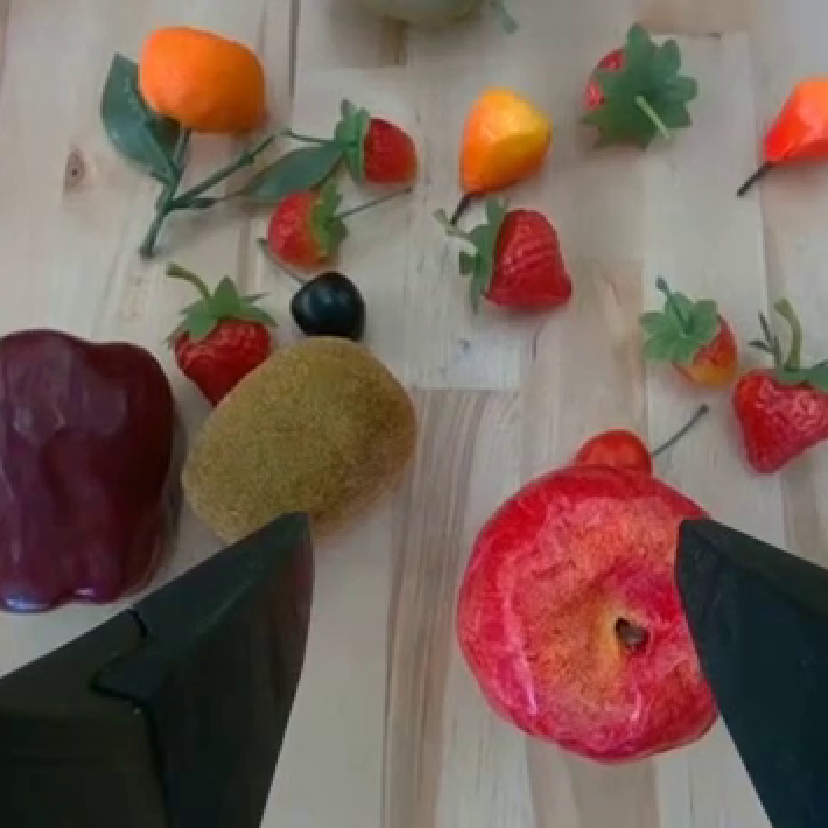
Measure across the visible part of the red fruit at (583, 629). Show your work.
Real size ≈ 7.3 cm
Opposite edges: (573, 462), (591, 755)
Size in the image = √((591 − 573)² + (755 − 462)²) = 294 px
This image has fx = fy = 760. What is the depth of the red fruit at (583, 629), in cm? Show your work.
Distance = focal length × real size / size in the image = 760 × 7.3 / 294 = 18.9 cm
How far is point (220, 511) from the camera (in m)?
0.213
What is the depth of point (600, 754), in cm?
18.2
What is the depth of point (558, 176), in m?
0.277
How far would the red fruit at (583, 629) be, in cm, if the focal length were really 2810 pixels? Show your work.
Distance = focal length × real size / size in the image = 2810 × 7.3 / 294 = 69.8 cm
